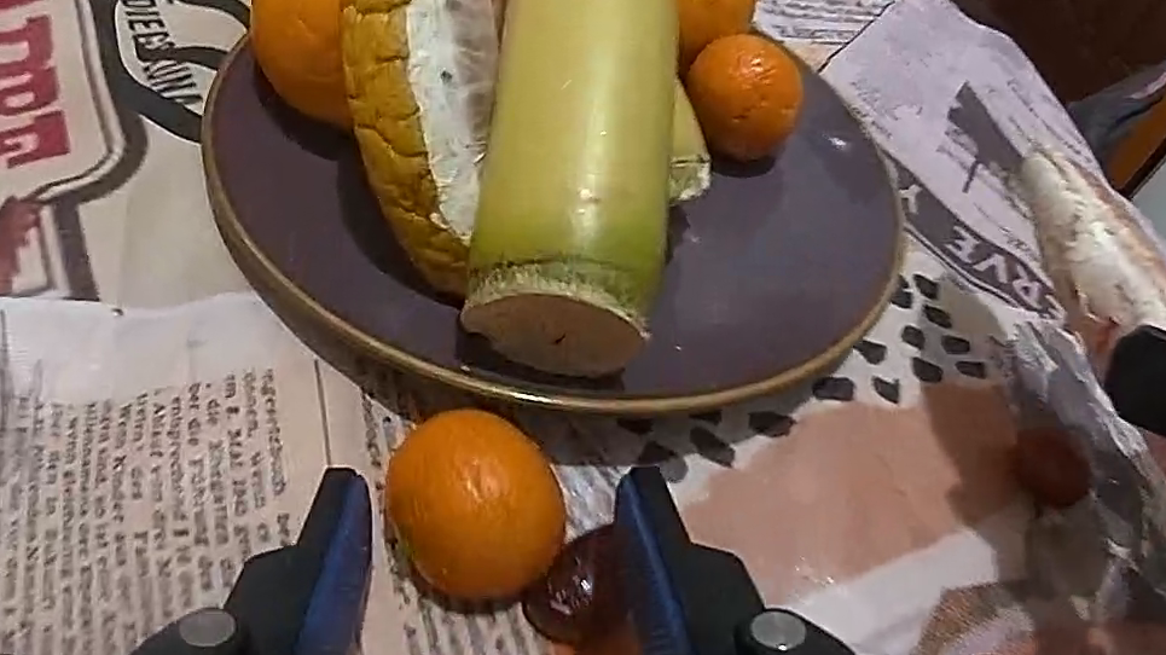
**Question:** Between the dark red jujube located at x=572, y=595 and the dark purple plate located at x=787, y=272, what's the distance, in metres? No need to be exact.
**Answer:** Approximately 0.10 m

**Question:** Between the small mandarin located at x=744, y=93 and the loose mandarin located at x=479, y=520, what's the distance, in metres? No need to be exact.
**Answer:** Approximately 0.14 m

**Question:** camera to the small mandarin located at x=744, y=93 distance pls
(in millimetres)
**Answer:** Approximately 195 mm

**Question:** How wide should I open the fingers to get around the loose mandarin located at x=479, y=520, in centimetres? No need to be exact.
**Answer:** Approximately 3 cm

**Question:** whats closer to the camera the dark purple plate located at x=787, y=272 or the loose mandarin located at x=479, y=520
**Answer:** The loose mandarin

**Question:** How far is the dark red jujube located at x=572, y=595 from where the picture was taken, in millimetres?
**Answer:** Approximately 126 mm

